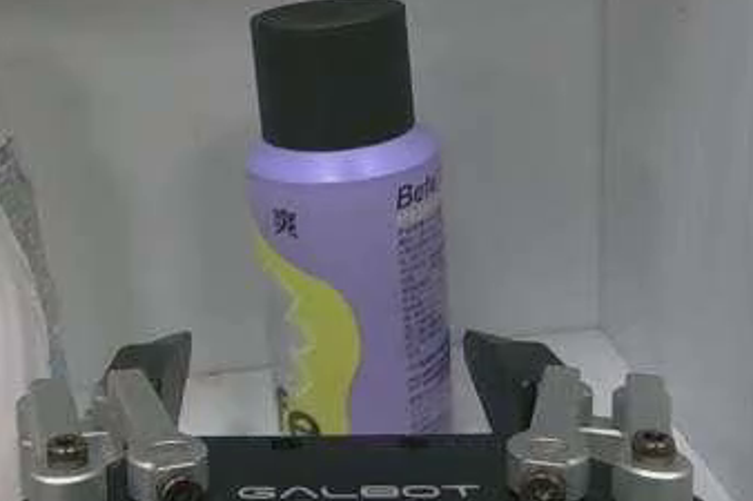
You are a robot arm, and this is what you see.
Planning a pinch grasp: is the black ribbed cap at pixel [333, 56] narrower than the 0.7 inches finger gap? Answer yes or no. Answer: No
Compute the depth of the black ribbed cap at pixel [333, 56] in camera coordinates. Give it in inches. Answer: 6.9 inches
What depth would a depth sensor at the camera report for the bottle at pixel [341, 170] in inches? Answer: 7.0 inches
